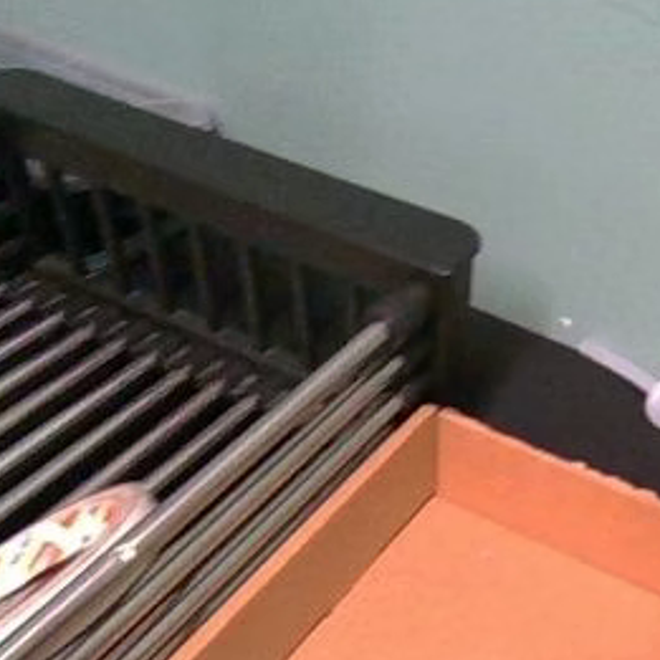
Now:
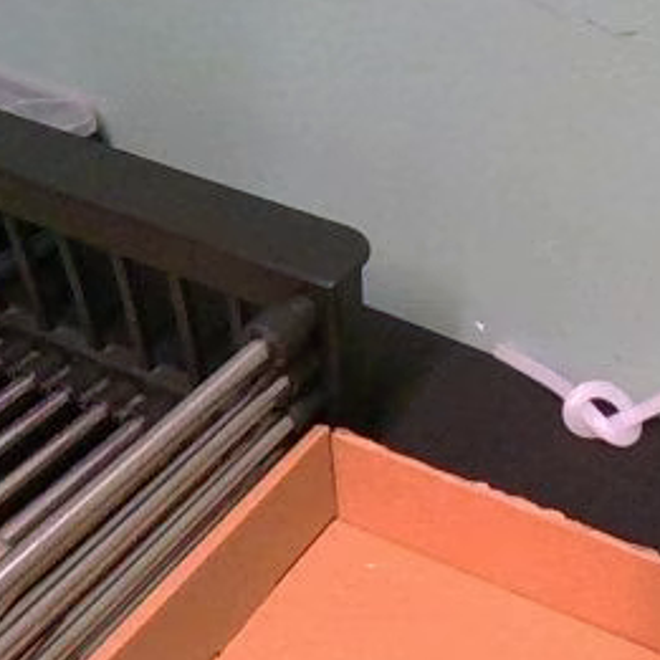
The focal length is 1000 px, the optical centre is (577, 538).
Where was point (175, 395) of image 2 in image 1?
[289, 375]
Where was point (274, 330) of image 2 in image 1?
[397, 311]
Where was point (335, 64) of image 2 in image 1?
[444, 71]
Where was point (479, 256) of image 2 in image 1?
[570, 255]
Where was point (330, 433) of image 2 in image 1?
[436, 413]
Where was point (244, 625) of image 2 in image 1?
[350, 589]
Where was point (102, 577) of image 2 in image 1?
[236, 533]
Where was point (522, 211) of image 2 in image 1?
[615, 212]
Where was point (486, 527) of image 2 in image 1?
[579, 505]
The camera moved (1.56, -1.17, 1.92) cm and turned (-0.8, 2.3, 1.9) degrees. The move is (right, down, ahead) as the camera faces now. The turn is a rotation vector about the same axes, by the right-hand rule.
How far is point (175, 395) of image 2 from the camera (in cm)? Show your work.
In image 1: (289, 375)
Lens distortion: small
With the camera's turn undone = (289, 375) rotated by (0.8, -2.3, -1.9) degrees = (239, 369)
Shift in x = 239 - 175 = 64 px
Pixels from centre = 239 - 577 = -338 px
Depth = (focal length · move right - pixels from centre · move ahead) / shift = (1000 · 1.56 - (-338) · 1.92) / 64 = (1560 - (-648.96)) / 64 = 2208.96 / 64 = 34.5 cm
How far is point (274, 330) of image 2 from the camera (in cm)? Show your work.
In image 1: (397, 311)
Lens distortion: small
With the camera's turn undone = (397, 311) rotated by (0.8, -2.3, -1.9) degrees = (347, 301)
Shift in x = 347 - 274 = 73 px
Pixels from centre = 347 - 577 = -230 px
Depth = (focal length · move right - pixels from centre · move ahead) / shift = (1000 · 1.56 - (-230) · 1.92) / 73 = (1560 - (-441.6)) / 73 = 2001.6 / 73 = 27.4 cm
